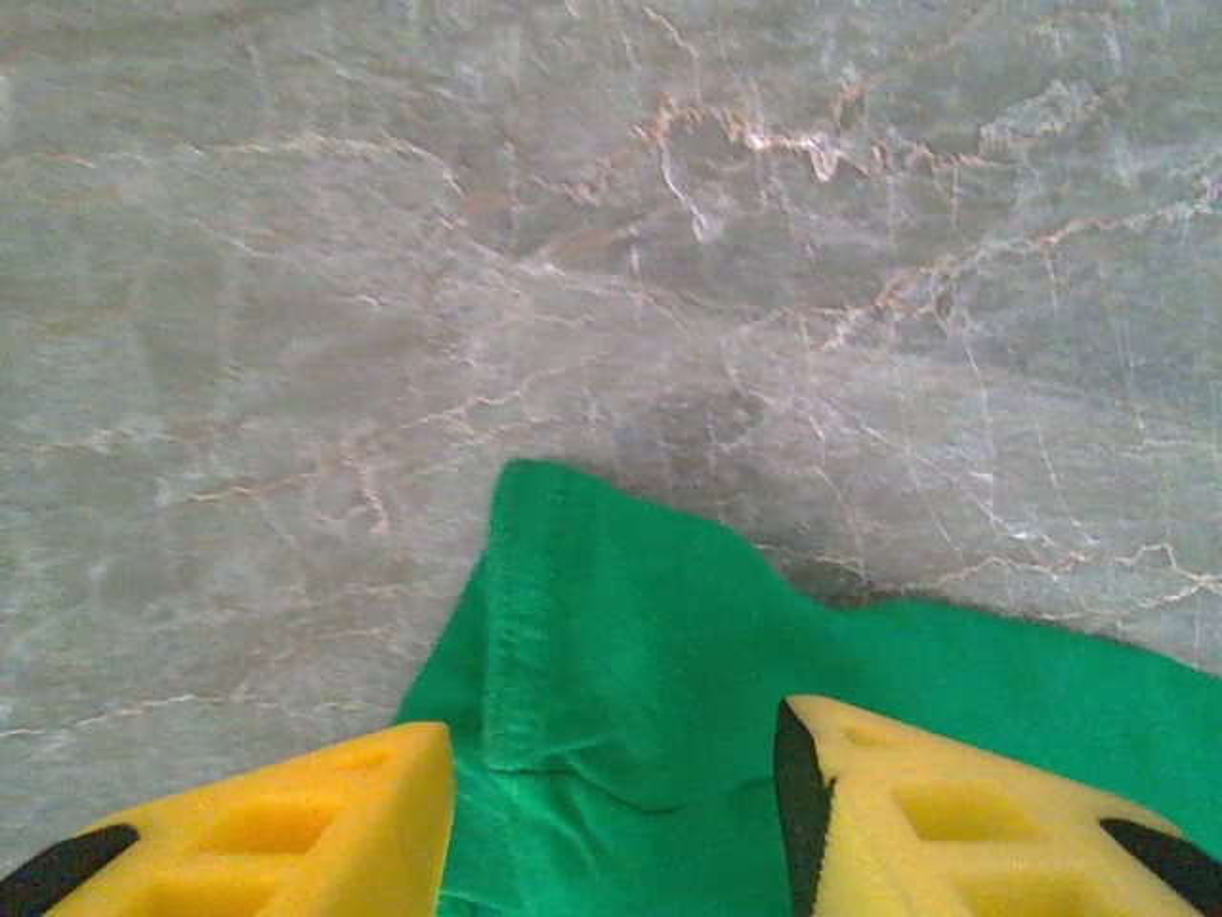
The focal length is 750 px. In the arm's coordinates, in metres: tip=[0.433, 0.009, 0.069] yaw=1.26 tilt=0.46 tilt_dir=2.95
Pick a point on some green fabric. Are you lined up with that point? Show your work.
Green fabric: pixel (613, 667)
Spot straight below the gripper: (627, 656)
Error right in the image ≈ -0.003 m
Error up in the image ≈ -0.002 m
Image right, in the arm's axes = (cos(yaw), sin(yaw)) = (cos(1.26), sin(1.26)) = (0.306, 0.952)
Image up, in the arm's axes = (-sin(yaw), cos(yaw)) = (-0.952, 0.306)
Move = error right * image right + error up * image up = -0.003 * (0.306, 0.952) + (-0.002) * (-0.952, 0.306) = (0.001, -0.003) m
Target = tip + move = (0.433, 0.009) + (0.001, -0.003) = (0.434, 0.006) m
Length of the move = sqrt(0.001^2 + (-0.003)^2) = 0.003 m
Lined up (within 0.02 m)? 0.003 < 0.02, so yes
